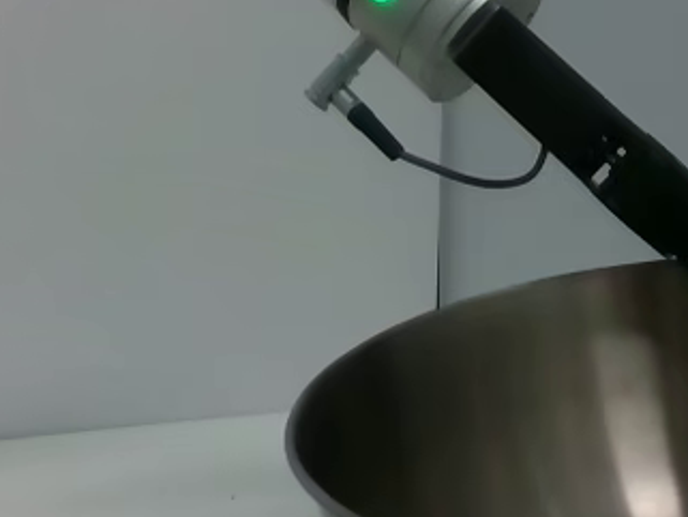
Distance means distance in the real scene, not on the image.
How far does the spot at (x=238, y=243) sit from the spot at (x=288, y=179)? 0.060 m
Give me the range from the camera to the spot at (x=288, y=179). 0.942 m
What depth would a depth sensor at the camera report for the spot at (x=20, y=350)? 0.858 m
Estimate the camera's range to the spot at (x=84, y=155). 0.862 m
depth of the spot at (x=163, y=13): 0.879 m
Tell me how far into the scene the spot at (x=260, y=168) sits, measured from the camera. 0.929 m
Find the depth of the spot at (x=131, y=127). 0.876 m
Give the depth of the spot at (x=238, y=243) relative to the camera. 0.928 m
